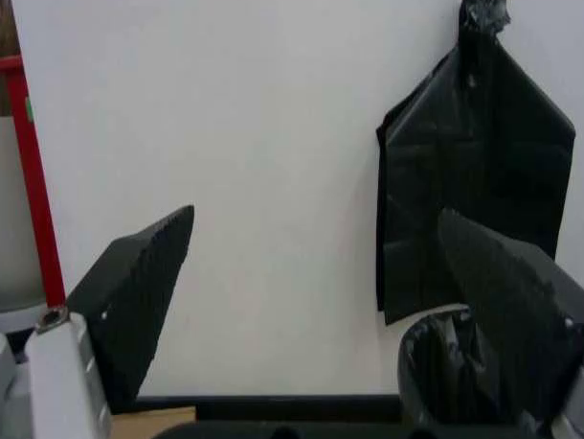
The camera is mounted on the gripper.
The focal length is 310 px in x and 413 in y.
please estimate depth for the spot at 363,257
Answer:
About 23.1 inches
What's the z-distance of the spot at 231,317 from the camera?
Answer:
About 24.2 inches
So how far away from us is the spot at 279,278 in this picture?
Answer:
About 23.6 inches
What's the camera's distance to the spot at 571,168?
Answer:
About 19.5 inches
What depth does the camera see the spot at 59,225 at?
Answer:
About 22.9 inches
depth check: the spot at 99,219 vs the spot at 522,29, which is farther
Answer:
The spot at 99,219
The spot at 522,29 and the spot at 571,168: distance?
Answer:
About 7.2 inches
